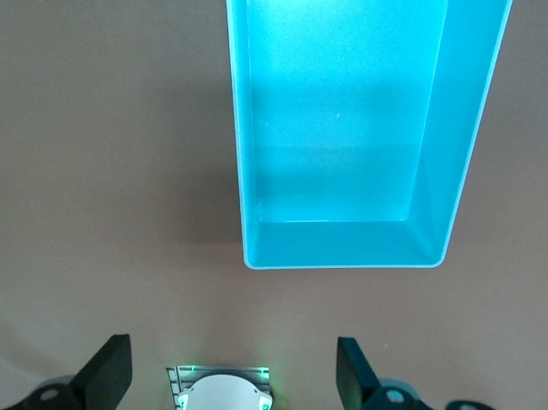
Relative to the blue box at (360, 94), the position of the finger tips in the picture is lower.
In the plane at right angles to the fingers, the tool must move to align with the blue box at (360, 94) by 134 millimetres right and 179 millimetres up.
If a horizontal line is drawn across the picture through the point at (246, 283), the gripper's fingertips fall below it.
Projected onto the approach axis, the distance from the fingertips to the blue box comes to 281 millimetres.
